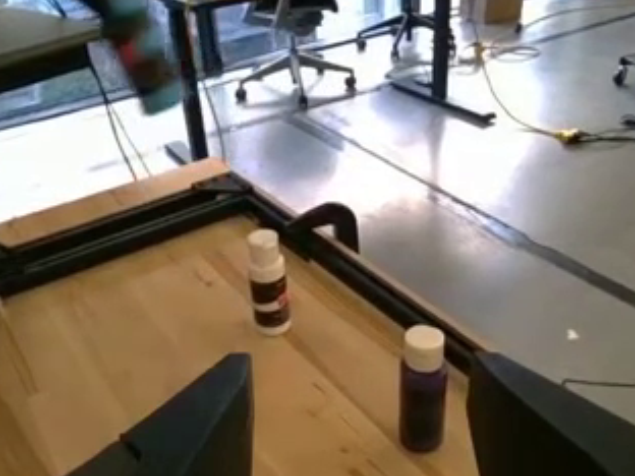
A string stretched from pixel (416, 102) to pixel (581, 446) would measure 362 centimetres.
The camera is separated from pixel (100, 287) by 71 centimetres.
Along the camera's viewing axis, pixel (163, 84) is 43 centimetres out.
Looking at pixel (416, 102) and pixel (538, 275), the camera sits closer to pixel (538, 275).
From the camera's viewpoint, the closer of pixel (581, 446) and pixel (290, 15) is pixel (581, 446).
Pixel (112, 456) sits 7 centimetres from the camera.
